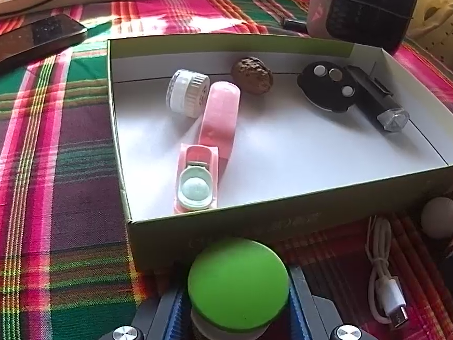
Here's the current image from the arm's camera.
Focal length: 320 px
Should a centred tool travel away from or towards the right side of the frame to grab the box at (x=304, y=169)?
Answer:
towards
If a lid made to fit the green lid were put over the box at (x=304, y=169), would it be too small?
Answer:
yes
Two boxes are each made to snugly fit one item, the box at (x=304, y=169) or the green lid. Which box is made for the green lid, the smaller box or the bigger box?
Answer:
the smaller box
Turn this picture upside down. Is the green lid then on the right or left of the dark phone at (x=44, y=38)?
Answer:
left
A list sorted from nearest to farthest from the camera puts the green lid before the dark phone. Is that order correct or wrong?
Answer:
correct
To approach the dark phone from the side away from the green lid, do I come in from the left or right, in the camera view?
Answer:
left
